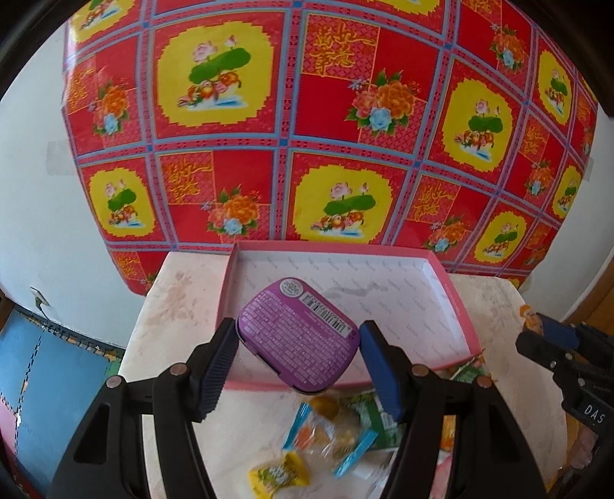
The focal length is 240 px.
Q1. i need the depth for the spot at pixel (238, 170)
A1. 227 mm

Q2. Where in the image can you see a pink box?
A2. (457, 307)

Q3. Where in the image do you see the purple tin, and how far from the camera (in mm)?
A3. (297, 338), 105 mm

